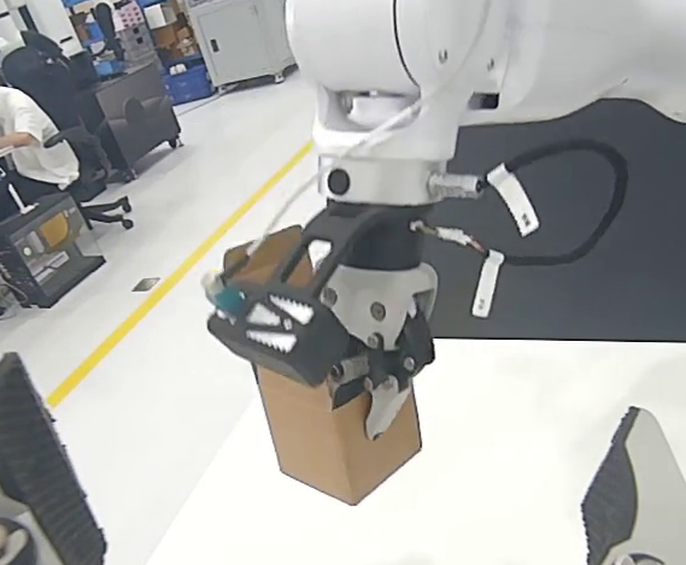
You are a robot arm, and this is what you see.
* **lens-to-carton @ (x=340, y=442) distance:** 0.39 m
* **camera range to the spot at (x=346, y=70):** 0.33 m
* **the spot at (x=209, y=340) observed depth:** 2.29 m
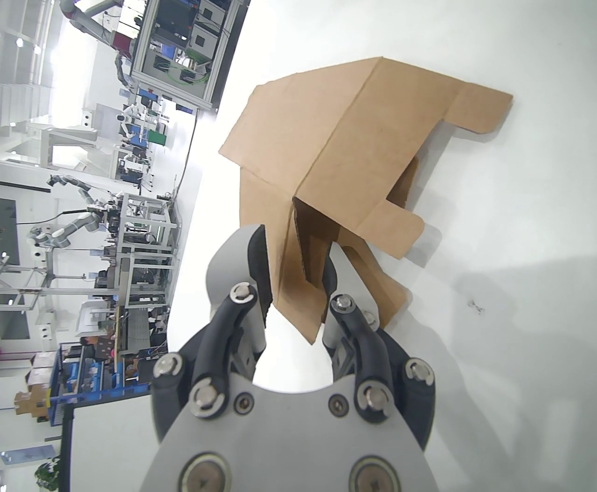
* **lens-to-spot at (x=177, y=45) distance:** 2.50 m
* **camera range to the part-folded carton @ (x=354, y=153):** 0.11 m
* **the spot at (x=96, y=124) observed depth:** 5.95 m
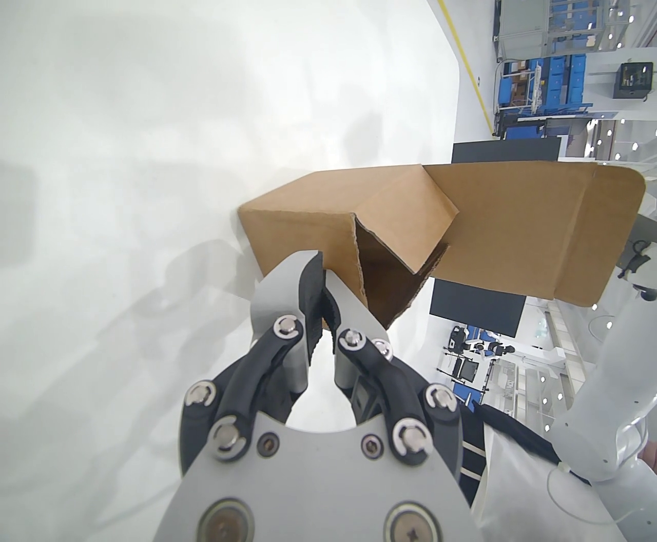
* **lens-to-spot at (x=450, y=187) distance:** 0.16 m
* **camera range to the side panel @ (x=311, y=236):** 0.12 m
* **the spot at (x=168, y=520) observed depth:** 0.04 m
